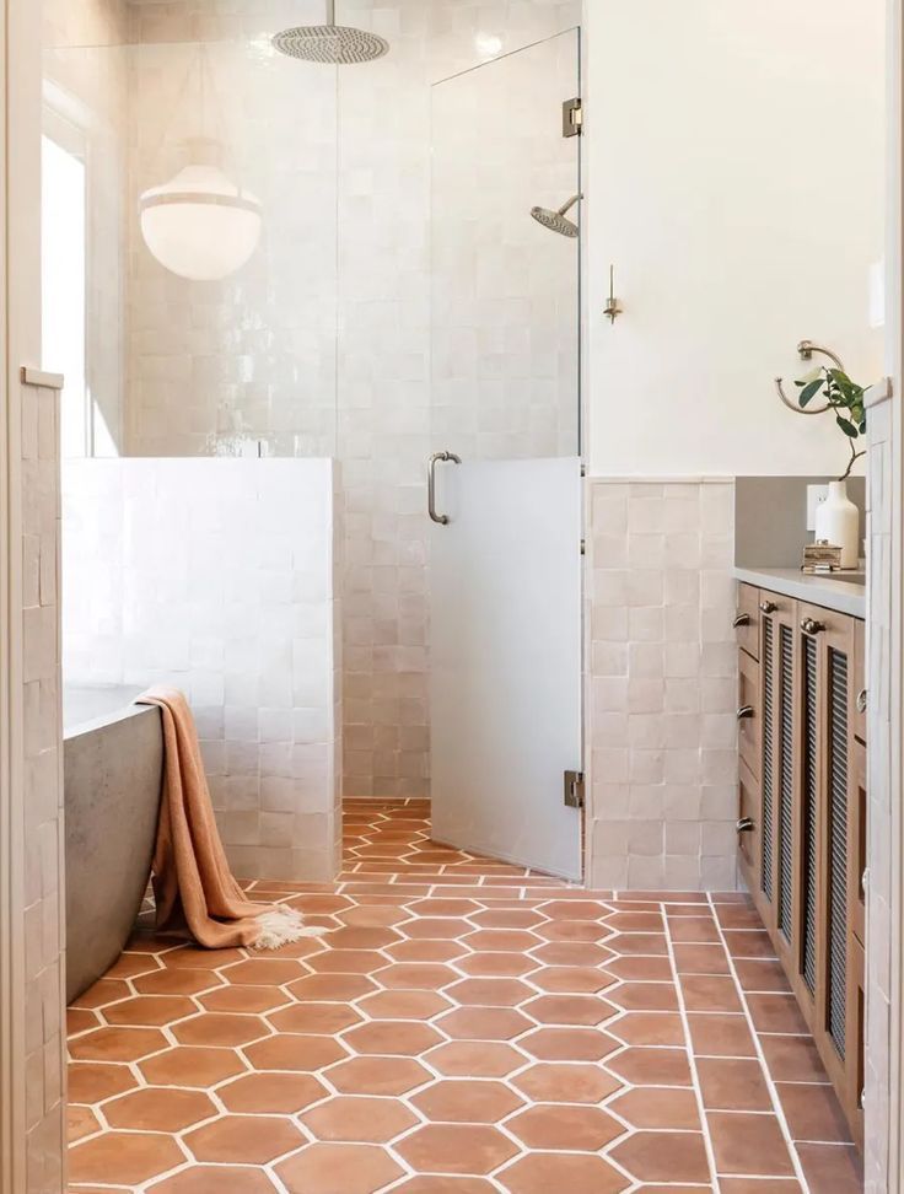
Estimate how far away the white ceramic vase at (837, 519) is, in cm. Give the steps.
Edges: (842, 480), (842, 569)
Actual span: about 22.7 cm
Span in pixels = 569 - 480 = 89 px
Focal length: about 1270 px
Depth = focal length * actual span / span in pixels = 1270 * 22.7 / 89 = 323.9 cm
